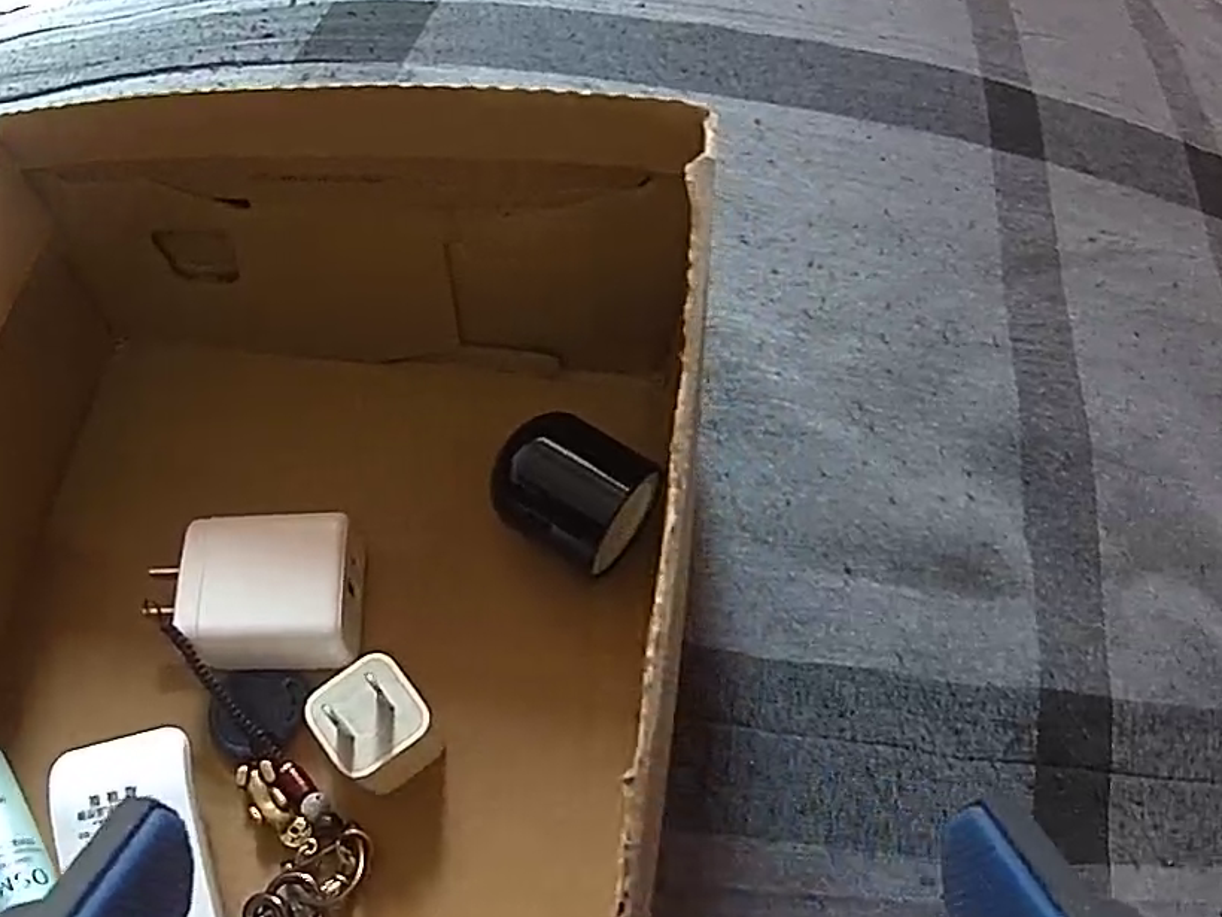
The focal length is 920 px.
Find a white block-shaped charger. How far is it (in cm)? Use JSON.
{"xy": [370, 720], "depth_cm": 22.7}
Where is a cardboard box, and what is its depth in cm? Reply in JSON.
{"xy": [221, 303], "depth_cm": 28.9}
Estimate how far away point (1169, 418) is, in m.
0.294
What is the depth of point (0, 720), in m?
0.255
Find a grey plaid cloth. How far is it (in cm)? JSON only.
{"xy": [1124, 479], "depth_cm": 28.4}
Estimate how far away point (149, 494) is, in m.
0.288
